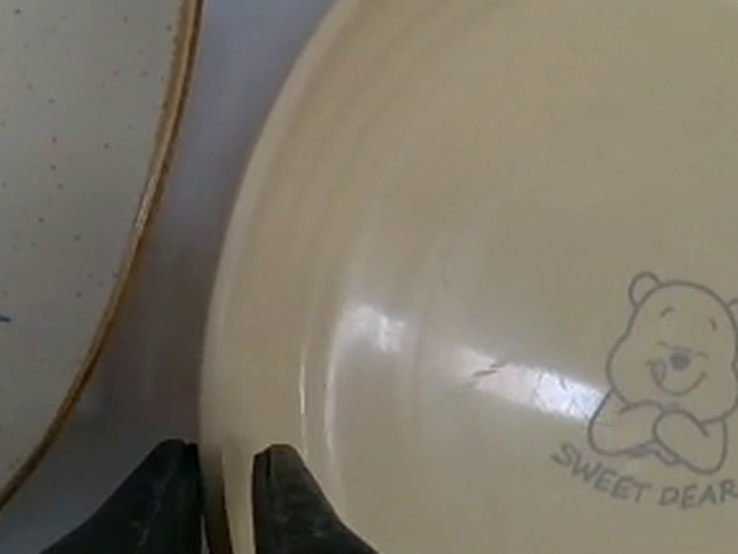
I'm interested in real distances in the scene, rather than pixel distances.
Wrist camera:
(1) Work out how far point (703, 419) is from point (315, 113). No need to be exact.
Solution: 9 cm
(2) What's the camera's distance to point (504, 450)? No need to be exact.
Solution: 17 cm
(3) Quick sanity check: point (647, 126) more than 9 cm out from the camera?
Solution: yes
